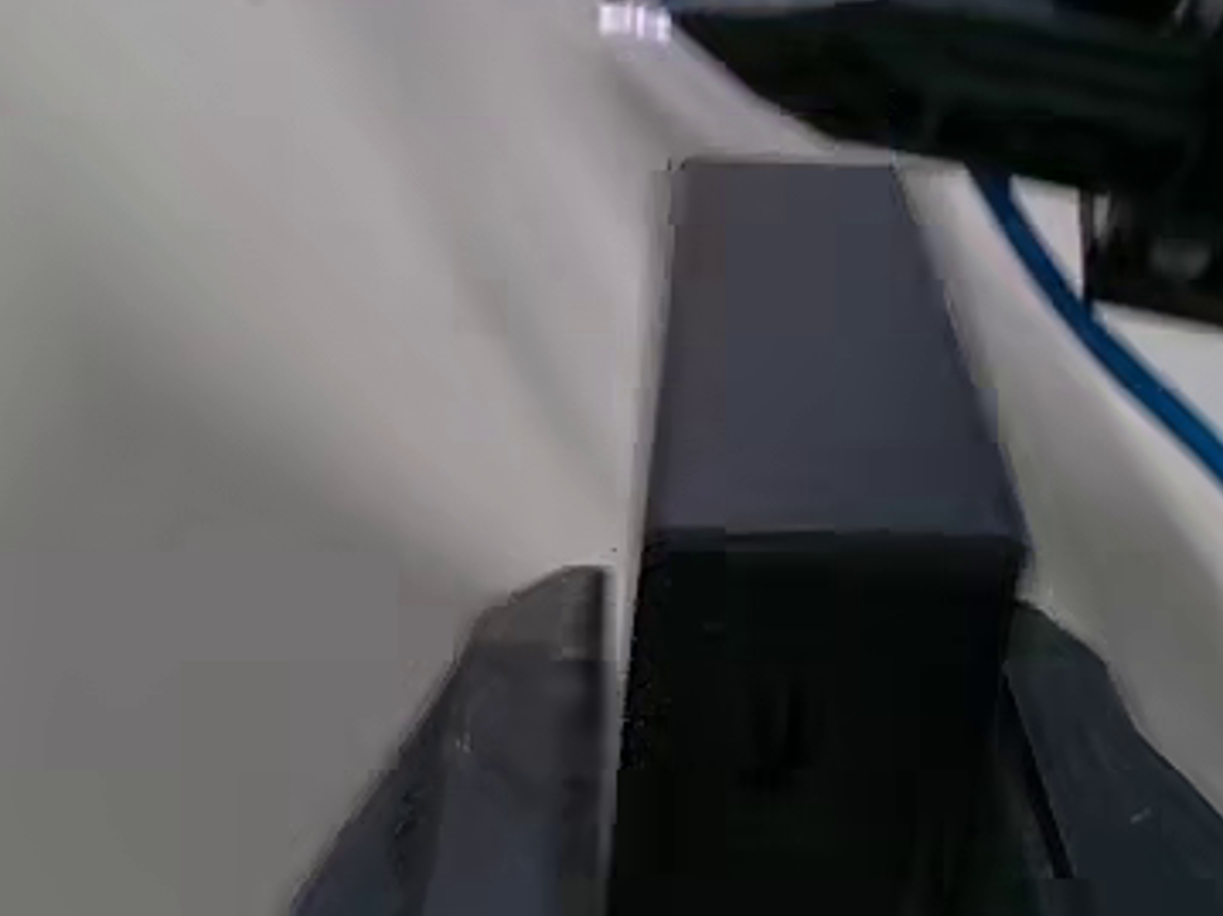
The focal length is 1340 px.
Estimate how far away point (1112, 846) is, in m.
0.068
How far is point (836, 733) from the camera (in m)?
0.074
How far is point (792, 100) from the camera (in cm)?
17.8
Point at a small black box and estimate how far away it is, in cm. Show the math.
Pixel: (832, 549)
Edges: (631, 636), (1001, 672)
Apparent size = sqrt((1001 - 631)^2 + (672 - 636)^2) = 372 px
Real size ≈ 2.0 cm
Depth = focal length * real size / apparent size = 1340 * 2.0 / 372 = 7.2 cm
